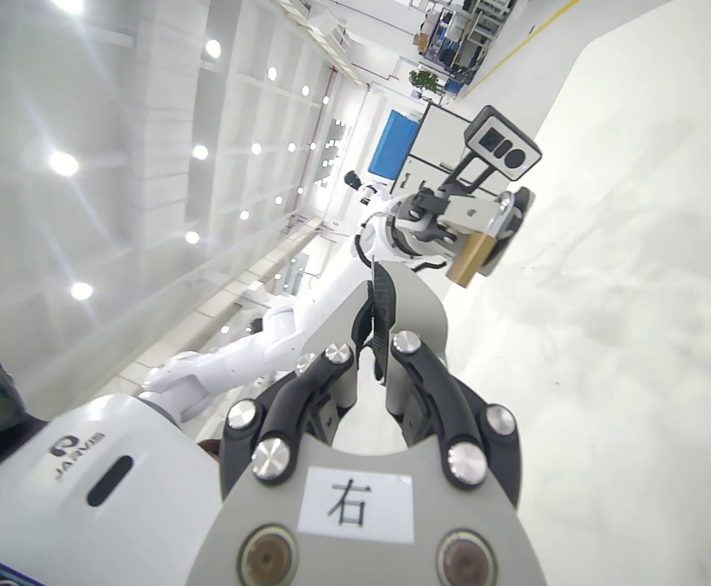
What's the distance to pixel column 264, row 69 from the camera position (feet)? No need to be exact. Digits only. 13
i need the depth for pixel column 131, row 343
(Unit: feet) No need to be exact. Digits only. 12
What is the direct line distance between pixel column 369, row 46 and pixel column 243, row 150 (feet)? No need to be exact. Digits only. 12
Find out if pixel column 243, row 150 is farther than 7.6 ft from the camera
Write 1 for yes and 0 for no. 1
Checking: how far is pixel column 131, row 343 from pixel column 225, row 368 (feet)? No need to be exact. Digits only. 15
how far apart pixel column 294, row 86 and pixel column 264, row 69
(Unit: feet) No need to be exact. Digits only. 3
i need the depth for pixel column 369, row 46
(Unit: feet) No need to be exact. Digits only. 17
depth check: pixel column 294, row 86 vs pixel column 520, row 516, which is farther pixel column 294, row 86
